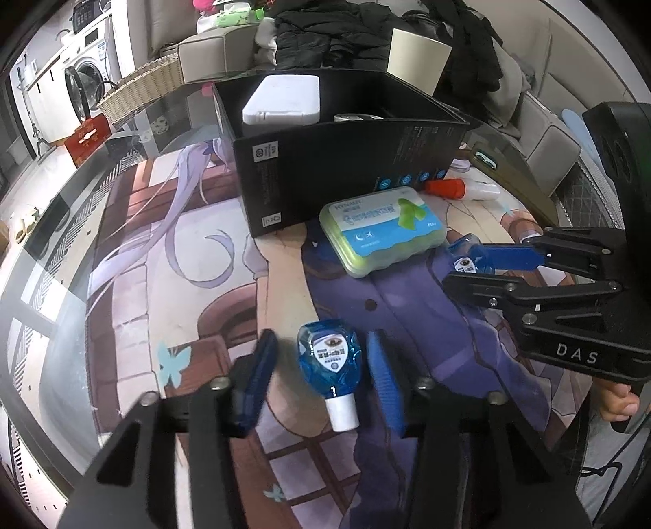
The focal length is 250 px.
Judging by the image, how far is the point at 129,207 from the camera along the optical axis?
166mm

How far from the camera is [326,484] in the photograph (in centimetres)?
9.0

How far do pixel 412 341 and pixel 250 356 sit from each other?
0.090 m

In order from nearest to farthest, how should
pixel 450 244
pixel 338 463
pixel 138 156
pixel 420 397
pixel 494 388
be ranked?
1. pixel 420 397
2. pixel 338 463
3. pixel 494 388
4. pixel 450 244
5. pixel 138 156

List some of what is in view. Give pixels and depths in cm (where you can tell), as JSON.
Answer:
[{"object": "white case", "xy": [283, 102], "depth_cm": 10.8}, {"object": "white cap", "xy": [342, 414], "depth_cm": 10.1}, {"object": "wicker basket", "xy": [138, 88]}]

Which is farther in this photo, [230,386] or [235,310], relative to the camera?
[235,310]

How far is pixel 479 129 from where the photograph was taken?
1.129 ft

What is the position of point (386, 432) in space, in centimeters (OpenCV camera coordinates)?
(3.3, 8.4, 10.7)

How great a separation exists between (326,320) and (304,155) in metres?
0.086

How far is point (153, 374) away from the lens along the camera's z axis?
0.108m

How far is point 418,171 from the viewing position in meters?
0.174

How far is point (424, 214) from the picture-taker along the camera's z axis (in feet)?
0.529

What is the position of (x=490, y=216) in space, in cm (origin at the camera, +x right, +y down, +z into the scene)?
(16.0, -5.2, 19.9)

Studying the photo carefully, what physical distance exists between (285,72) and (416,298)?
20.5cm

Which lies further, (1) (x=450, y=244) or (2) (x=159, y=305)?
(1) (x=450, y=244)

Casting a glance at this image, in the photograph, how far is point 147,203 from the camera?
16.9 cm

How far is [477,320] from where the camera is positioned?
14.4 cm

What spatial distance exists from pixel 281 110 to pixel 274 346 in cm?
11.3
